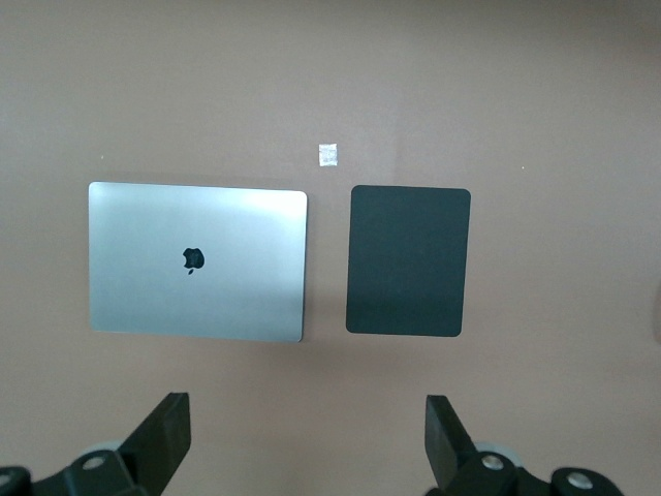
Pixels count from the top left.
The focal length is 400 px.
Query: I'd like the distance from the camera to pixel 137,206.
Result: 548 millimetres
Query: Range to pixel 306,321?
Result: 569 millimetres
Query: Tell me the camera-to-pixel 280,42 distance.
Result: 531 millimetres
